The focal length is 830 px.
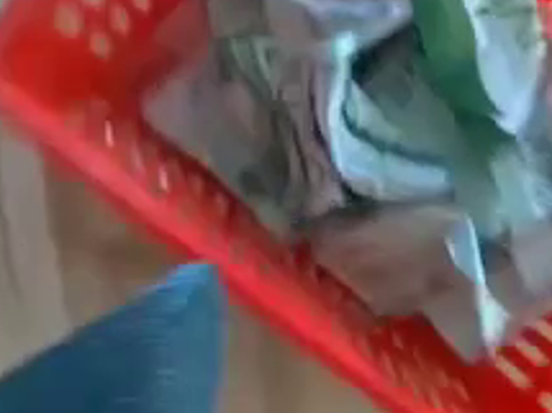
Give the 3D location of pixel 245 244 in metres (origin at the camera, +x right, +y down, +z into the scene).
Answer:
(-0.006, 0.008, 0.175)

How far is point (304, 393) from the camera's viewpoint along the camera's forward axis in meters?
0.221

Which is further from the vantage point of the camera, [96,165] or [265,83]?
[265,83]

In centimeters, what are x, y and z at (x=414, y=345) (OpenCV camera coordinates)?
(3.4, 3.3, 20.0)

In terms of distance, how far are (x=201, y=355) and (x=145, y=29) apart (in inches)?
4.82

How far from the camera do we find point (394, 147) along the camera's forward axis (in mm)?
182

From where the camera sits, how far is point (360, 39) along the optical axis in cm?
17.7

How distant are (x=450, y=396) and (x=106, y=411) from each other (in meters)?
0.128

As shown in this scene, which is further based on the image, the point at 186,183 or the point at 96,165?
the point at 186,183

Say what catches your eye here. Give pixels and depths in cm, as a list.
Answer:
- red basket (399, 75): 18.4 cm

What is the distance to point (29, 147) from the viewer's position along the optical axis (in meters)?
0.208

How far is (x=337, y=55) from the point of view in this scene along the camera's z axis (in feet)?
0.582

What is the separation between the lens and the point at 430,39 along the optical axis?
0.584 feet

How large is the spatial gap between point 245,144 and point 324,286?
0.041 meters

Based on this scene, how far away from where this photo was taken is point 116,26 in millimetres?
193

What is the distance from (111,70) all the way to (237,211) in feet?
0.149

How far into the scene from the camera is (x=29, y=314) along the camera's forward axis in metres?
0.213
